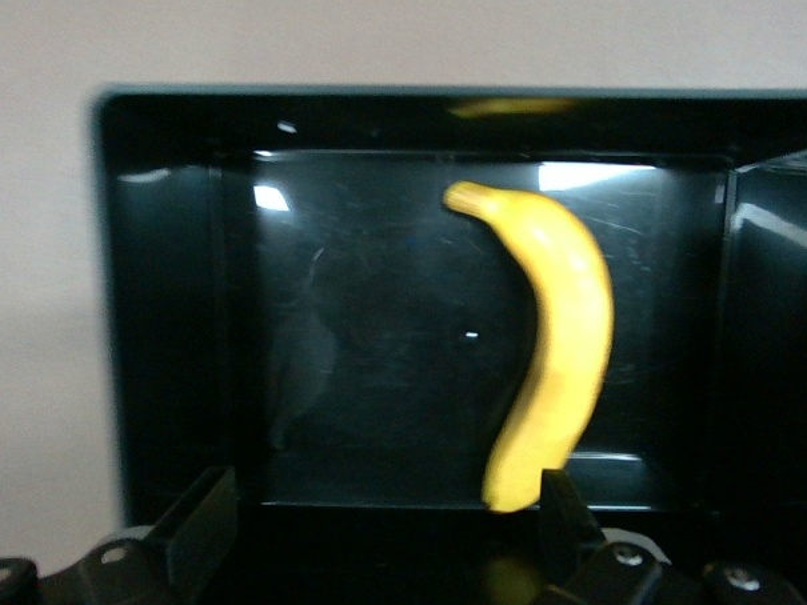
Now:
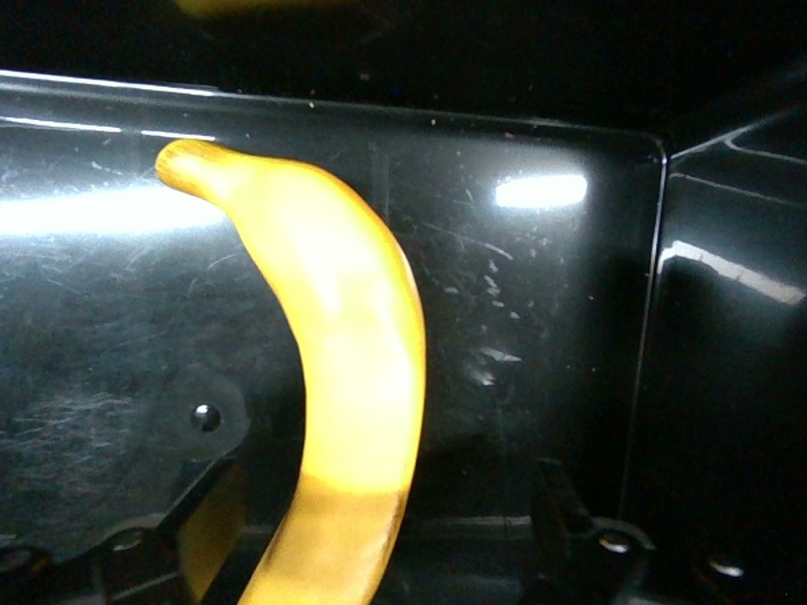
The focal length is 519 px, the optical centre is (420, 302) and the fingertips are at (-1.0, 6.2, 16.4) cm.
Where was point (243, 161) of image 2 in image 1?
[501, 195]
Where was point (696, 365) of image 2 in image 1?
[760, 288]
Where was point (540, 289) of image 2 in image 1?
[661, 252]
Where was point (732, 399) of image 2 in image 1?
[784, 309]
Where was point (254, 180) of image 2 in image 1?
[510, 205]
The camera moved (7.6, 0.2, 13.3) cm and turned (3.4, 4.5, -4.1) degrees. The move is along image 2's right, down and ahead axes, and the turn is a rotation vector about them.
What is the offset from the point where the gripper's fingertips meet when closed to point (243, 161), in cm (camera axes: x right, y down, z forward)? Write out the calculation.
In image 1: (501, 195)
Lens distortion: small
Corrected for the turn = (501, 195) rotated by (-3.4, -4.5, 4.1) degrees = (465, 232)
Parallax in x = 465 - 243 = 222 px
Pixels from centre = 465 - 420 = 45 px
Depth = (focal length · move right - pixels from centre · move ahead) / parallax = (519 · 7.6 - 45 · 13.3) / 222 = (3944.4 - 598.5) / 222 = 3345.9 / 222 = 15.1 cm
Right of the camera = (x - centre x) · depth / focal length = (243 - 420) · 15.1 / 519 = -5.1 cm
Down from the camera = (y - centre y) · depth / focal length = (161 - 302) · 15.1 / 519 = -4.1 cm
From the fingertips = (right, down, depth) - fingertips = (-5.1, -4.1, 15.1) - (-1.0, 6.2, 16.4) = (-4.1, -10.3, -1.3) cm
Is that point where the fingertips would close? no
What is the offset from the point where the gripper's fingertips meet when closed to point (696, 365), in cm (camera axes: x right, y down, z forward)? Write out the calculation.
In image 1: (760, 288)
Lens distortion: small, but the parallax is too slight for a reliable depth
Depth by eye ≈ 15.8 cm
Right of the camera = (x - centre x) · depth / focal length = (696 - 420) · 15.8 / 519 = 8.4 cm
Down from the camera = (y - centre y) · depth / focal length = (365 - 302) · 15.8 / 519 = 1.9 cm
From the fingertips = (right, down, depth) - fingertips = (8.4, 1.9, 15.8) - (-1.0, 6.2, 16.4) = (9.4, -4.3, -0.6) cm
Is that point where the fingertips would close? no
